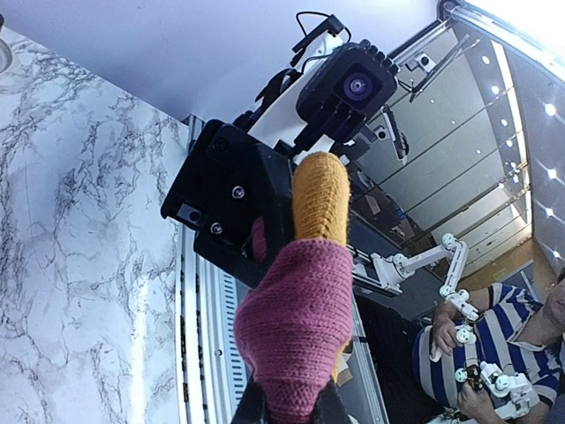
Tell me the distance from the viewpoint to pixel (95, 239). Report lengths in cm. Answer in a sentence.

The estimated depth of pixel (95, 239) from the camera is 37.4 cm.

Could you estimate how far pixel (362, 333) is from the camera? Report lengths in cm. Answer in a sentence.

Pixel (362, 333) is at a depth of 78.6 cm.

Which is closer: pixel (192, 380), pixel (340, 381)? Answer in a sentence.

Of pixel (192, 380) and pixel (340, 381), the lower depth value goes to pixel (192, 380).

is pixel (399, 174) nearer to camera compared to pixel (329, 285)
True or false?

false

